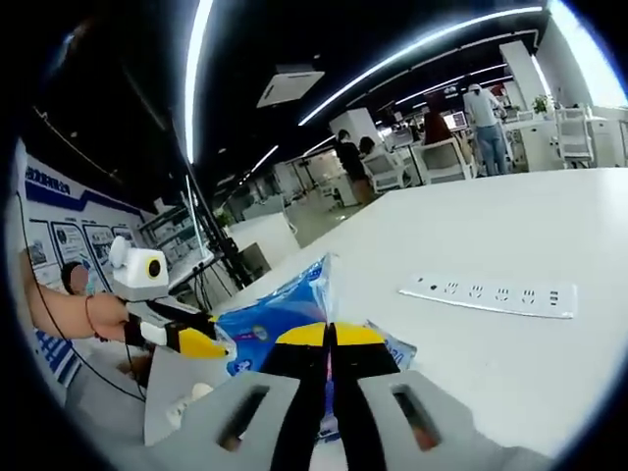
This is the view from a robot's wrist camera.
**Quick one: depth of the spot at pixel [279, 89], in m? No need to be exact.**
2.71 m

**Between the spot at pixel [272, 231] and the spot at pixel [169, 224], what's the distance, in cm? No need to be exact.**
369 cm

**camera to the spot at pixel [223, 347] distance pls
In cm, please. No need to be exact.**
16 cm

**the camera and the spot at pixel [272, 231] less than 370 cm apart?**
yep

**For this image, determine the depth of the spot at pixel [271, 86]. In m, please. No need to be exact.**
2.52 m

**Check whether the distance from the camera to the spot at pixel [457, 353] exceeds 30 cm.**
nope

